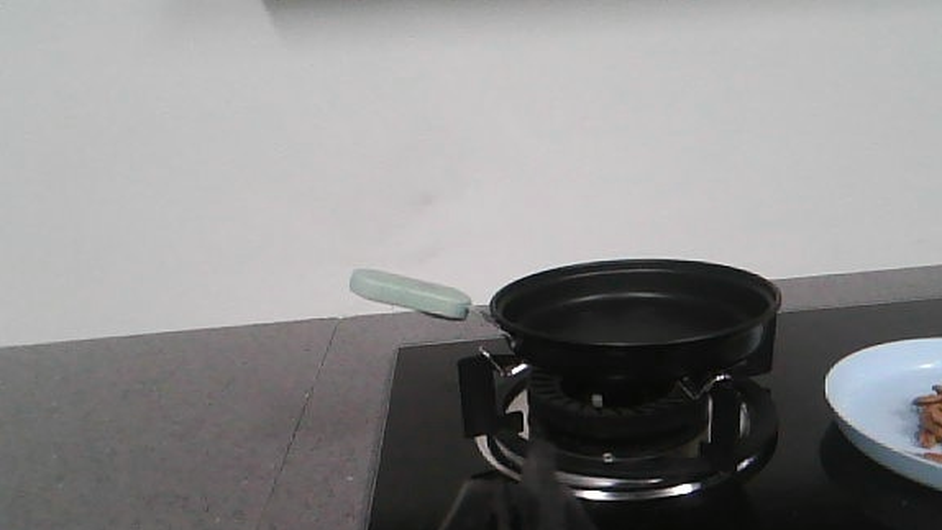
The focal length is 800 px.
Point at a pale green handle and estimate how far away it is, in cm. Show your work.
Pixel: (379, 286)
Endpoints: (350, 279), (470, 306)
Apparent size = √((470 − 350)² + (306 − 279)²) = 123 px
Real size ≈ 6.4 cm
Depth = focal length × real size / apparent size = 800 × 6.4 / 123 = 41.6 cm
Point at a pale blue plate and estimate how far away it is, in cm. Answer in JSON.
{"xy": [875, 384], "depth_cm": 51.7}
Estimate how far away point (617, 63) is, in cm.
68.2
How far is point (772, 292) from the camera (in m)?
0.463
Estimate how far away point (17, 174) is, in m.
0.670
